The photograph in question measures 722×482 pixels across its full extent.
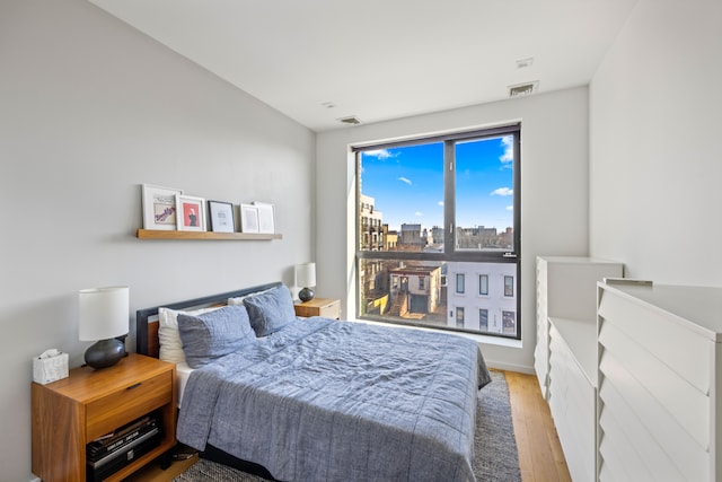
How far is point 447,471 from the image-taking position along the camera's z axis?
1.21 metres

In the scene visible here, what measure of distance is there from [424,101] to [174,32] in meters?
2.30

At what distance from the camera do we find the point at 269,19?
2.02 metres

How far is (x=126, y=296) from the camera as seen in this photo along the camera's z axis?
182 cm

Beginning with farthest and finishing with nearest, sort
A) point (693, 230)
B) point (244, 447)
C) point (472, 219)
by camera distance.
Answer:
point (472, 219), point (244, 447), point (693, 230)

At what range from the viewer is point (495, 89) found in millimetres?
2959

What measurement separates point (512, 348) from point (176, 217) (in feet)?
11.3

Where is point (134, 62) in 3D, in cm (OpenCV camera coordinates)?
(-161, -127, 212)

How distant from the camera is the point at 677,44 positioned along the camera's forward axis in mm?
1461

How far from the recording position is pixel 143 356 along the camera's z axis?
2.03 meters

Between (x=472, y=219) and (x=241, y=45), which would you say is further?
(x=472, y=219)

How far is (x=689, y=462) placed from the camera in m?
0.63

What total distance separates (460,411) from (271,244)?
8.46ft

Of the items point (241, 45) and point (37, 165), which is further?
point (241, 45)

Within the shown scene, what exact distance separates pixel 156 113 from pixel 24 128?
2.54 feet

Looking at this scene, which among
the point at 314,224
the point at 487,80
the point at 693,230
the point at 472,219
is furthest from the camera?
the point at 314,224

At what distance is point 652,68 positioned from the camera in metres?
1.68

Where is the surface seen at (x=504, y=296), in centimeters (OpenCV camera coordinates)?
(165, 63, 340)

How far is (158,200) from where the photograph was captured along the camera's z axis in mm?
2238

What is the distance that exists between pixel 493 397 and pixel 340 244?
2.47 meters

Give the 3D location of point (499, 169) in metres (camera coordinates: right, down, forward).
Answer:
(1.60, -0.82, 3.43)

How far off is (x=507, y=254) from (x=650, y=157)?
175cm

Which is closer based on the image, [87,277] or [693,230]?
[693,230]
